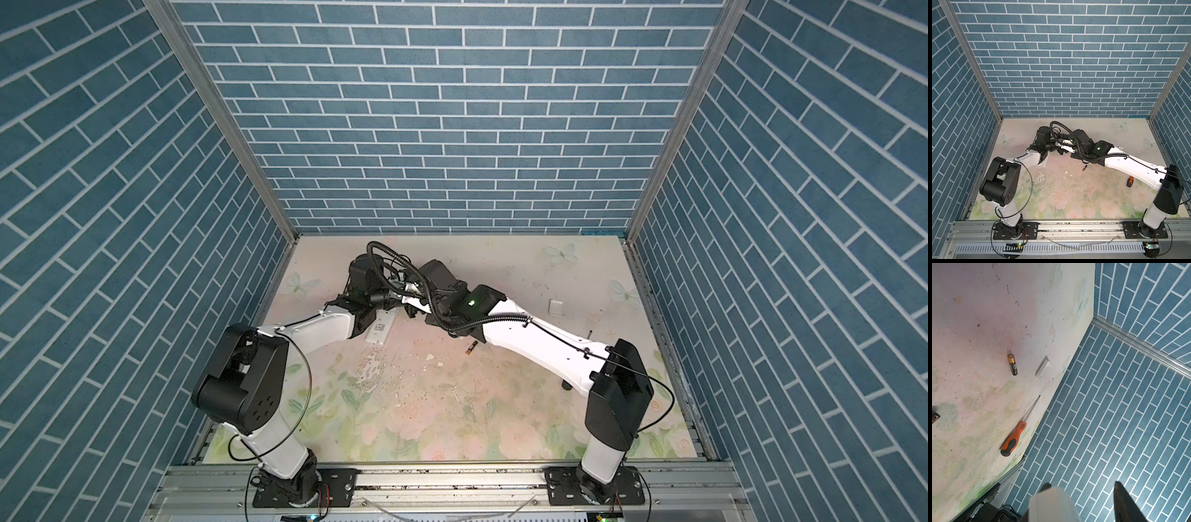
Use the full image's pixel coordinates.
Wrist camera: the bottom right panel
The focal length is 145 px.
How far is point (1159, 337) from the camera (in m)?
0.588
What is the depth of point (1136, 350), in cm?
70.5
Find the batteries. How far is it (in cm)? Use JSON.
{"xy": [1012, 364], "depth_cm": 26.1}
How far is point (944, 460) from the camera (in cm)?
23.1
